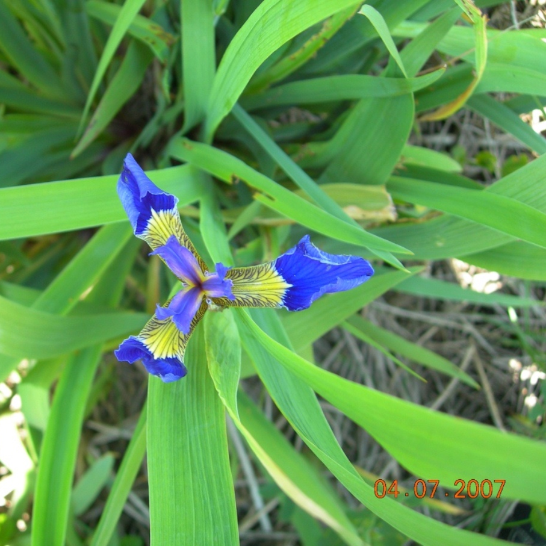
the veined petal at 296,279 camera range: 9.8 inches
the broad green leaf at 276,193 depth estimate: 12.0 inches
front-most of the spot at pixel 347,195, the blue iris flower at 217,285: the blue iris flower at 217,285
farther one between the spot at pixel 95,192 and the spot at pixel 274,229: the spot at pixel 274,229
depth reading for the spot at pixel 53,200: 11.2 inches
